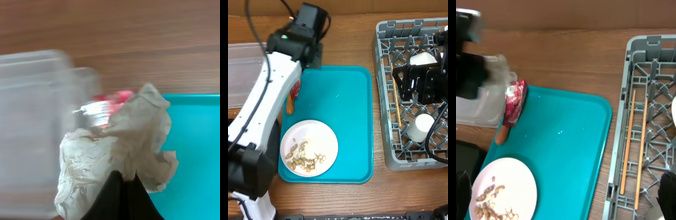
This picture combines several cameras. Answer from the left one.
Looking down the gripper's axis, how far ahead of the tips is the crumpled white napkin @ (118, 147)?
It's 25 mm.
